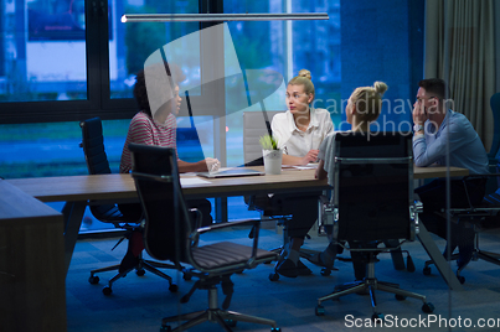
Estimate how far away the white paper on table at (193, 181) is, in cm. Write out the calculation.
Opposite edges: (181, 185), (211, 182)
True size ~ 17.9 cm
Size in the image = sqrt((211 - 181)**2 + (185 - 182)**2) = 30 px
Focal length ~ 730 px
Depth = focal length * true size / size in the image = 730 * 17.9 / 30 = 435.6 cm
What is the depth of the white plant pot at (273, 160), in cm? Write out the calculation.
Opposite edges: (272, 149), (272, 174)
True size ~ 16.2 cm
Size in the image = 174 - 149 = 25 px
Depth = focal length * true size / size in the image = 730 * 16.2 / 25 = 473.0 cm
